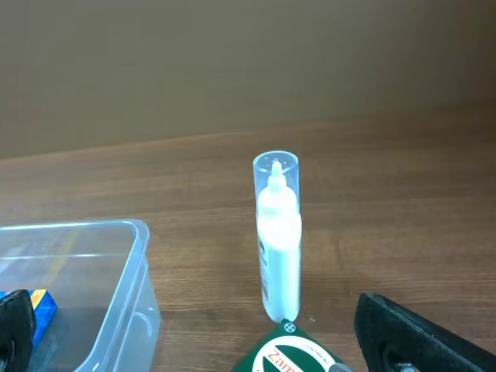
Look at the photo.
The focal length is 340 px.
Toward the container at x=79, y=259, the bottle must move in the image in this vertical direction: down.
To reach the container at x=79, y=259, the bottle would have to move horizontally in the image, toward the left.
